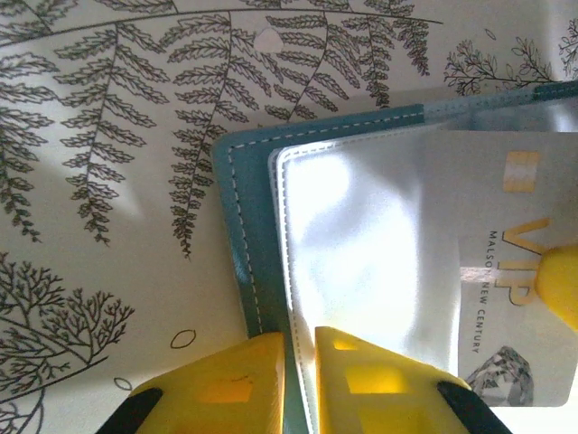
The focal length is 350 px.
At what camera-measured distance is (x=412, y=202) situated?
0.331 feet

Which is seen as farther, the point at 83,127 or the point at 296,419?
the point at 296,419

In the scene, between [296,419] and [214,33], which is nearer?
[214,33]

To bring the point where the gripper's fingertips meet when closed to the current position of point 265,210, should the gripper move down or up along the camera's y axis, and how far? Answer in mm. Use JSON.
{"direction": "up", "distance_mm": 36}

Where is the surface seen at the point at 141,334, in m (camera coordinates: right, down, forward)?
(-0.035, 0.027, 0.082)

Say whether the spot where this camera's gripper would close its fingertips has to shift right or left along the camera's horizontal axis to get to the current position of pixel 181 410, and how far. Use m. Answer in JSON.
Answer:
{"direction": "left", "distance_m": 0.020}

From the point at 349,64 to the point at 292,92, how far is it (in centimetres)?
1.9

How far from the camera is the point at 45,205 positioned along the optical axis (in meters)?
0.071

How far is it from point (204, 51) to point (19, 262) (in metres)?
0.059

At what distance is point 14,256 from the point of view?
7.0 cm

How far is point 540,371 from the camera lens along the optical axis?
0.110 m

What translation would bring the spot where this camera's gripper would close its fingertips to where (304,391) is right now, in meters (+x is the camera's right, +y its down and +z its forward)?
(0.002, 0.014, 0.004)

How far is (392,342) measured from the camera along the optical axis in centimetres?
10.7

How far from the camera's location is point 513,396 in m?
0.113

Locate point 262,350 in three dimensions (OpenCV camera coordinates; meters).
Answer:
(-0.007, 0.030, 0.078)

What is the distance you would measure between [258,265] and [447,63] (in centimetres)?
8.4

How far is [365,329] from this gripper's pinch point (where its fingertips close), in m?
0.021

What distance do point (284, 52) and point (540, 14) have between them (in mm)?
100

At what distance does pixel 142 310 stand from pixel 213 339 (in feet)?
0.063

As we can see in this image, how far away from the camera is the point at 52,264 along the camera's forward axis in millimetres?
73

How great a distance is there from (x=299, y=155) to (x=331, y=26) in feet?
0.117

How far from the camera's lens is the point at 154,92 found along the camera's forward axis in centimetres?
7.6

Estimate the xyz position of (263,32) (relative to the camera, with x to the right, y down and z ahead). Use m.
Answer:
(-0.007, -0.044, 0.084)

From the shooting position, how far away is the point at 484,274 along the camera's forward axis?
4.15 inches

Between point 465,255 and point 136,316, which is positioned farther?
point 465,255
